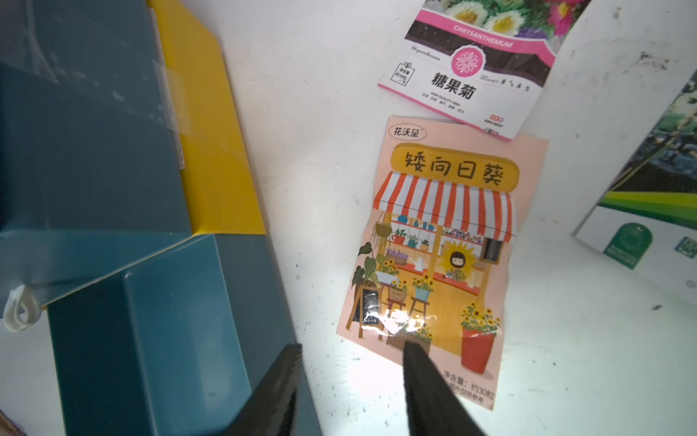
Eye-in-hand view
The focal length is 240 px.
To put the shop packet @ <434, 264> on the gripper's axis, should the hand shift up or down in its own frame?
down

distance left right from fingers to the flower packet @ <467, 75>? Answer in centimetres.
right: 9.2 centimeters

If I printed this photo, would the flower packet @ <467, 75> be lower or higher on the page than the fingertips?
higher

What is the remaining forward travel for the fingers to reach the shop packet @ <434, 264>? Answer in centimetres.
9.2 centimeters

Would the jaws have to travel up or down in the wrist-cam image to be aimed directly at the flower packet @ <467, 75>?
up

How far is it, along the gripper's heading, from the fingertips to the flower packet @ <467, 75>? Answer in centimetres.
15.6 centimeters

